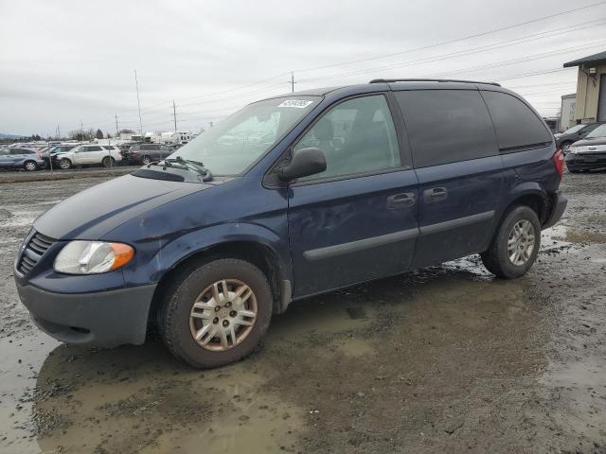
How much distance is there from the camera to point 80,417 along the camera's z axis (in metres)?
2.72

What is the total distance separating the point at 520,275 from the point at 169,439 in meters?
3.71

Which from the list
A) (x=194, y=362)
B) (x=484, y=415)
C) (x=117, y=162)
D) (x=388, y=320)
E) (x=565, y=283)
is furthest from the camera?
(x=117, y=162)

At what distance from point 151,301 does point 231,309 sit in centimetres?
51

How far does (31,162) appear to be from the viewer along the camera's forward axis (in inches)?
1122

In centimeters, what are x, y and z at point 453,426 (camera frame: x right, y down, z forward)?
(77, 102, 255)

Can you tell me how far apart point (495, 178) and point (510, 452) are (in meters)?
2.67

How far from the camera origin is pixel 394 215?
3801mm

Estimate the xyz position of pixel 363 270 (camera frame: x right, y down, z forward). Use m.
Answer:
(0.46, 0.33, 3.76)

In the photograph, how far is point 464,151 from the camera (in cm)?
429

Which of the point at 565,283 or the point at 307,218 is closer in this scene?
the point at 307,218

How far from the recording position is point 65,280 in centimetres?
285

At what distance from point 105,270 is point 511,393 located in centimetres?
244

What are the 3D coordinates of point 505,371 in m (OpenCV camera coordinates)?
(1.27, 0.90, 3.11)

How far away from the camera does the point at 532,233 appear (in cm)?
485

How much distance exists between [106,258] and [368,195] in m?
1.84

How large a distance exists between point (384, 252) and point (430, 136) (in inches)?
41.9

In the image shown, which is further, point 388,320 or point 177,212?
point 388,320

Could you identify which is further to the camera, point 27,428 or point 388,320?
point 388,320

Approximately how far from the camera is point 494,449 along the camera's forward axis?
7.75 ft

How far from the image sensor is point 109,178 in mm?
20844

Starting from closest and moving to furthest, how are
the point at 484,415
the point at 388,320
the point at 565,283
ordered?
the point at 484,415
the point at 388,320
the point at 565,283

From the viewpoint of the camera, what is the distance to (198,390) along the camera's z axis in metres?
2.97
